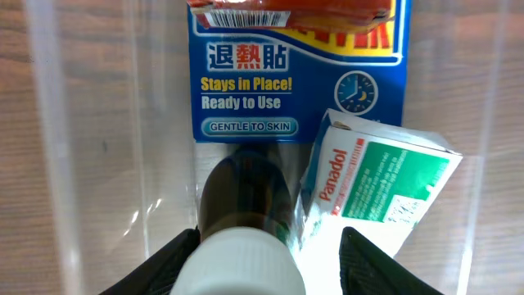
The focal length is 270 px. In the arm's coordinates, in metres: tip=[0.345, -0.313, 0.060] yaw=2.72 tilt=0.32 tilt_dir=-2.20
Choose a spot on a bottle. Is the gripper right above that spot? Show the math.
Bottle: at (241, 262)
Where the gripper would land: (254, 187)
Gap right in the picture ~ -0.006 m
Gap up in the picture ~ 0.011 m (as if seen from straight overhead; perspective puts the point's pixel below the landing spot)
Picture right, in the arm's axes = (cos(yaw), sin(yaw)) = (cos(2.72), sin(2.72)) = (-0.912, 0.409)
Picture up, in the arm's axes = (-sin(yaw), cos(yaw)) = (-0.409, -0.912)
Move = gap right * picture right + gap up * picture up = -0.006 * (-0.912, 0.409) + 0.011 * (-0.409, -0.912) = (0.001, -0.012) m
Goal = tip + move = (0.345, -0.313) + (0.001, -0.012) = (0.346, -0.325) m
Distance to move = sqrt(0.001**2 + (-0.012)**2) = 0.012 m
Lined up (within 0.02 m)? 0.012 < 0.02, so yes
